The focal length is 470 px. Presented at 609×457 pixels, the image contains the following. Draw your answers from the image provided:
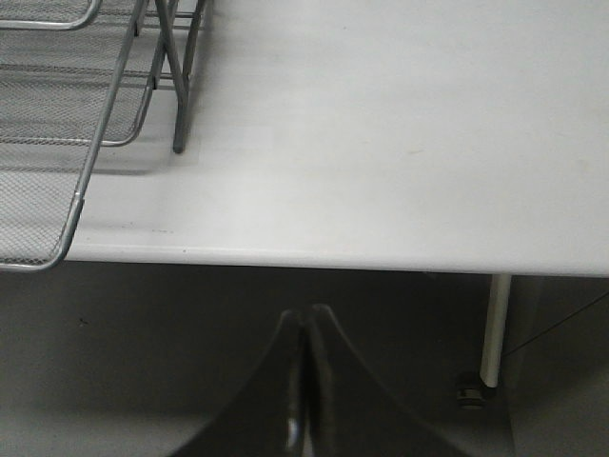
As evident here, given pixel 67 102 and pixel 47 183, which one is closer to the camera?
pixel 47 183

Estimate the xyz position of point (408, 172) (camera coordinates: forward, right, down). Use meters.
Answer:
(0.471, 0.108, -0.045)

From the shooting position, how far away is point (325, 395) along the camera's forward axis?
75 millimetres

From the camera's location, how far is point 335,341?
9.4cm

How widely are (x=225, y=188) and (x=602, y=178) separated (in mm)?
375

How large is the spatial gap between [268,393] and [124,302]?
1.209m

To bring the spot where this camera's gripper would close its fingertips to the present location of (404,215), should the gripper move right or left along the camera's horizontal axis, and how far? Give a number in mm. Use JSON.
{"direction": "right", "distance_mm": 96}

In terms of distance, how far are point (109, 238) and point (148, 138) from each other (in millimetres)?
116

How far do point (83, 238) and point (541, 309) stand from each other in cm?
75.6

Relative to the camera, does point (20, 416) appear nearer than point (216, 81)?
No

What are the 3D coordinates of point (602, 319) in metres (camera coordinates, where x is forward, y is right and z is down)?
(0.656, 0.418, 0.141)

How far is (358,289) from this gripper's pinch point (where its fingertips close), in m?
1.104

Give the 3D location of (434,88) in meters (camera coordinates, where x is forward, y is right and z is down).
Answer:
(0.527, 0.149, -0.145)

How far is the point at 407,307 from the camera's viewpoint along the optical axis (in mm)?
1181

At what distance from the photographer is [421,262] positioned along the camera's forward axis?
426mm

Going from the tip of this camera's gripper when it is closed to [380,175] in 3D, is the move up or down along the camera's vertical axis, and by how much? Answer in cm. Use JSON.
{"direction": "up", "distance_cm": 7.4}

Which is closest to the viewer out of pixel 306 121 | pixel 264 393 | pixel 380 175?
pixel 264 393

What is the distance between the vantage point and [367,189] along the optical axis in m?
0.460

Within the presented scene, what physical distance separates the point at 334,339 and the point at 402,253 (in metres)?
0.344

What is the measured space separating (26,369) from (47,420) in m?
0.135

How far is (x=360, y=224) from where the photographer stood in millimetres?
441

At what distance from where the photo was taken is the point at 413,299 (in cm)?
119.0

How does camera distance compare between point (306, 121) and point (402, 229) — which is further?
point (306, 121)

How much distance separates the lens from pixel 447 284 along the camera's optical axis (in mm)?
1206

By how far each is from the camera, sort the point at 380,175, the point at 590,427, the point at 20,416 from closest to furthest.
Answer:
the point at 380,175
the point at 590,427
the point at 20,416

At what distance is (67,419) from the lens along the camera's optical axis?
1.062 meters

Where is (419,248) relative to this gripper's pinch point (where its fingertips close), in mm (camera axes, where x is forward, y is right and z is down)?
(314, 105, -4)
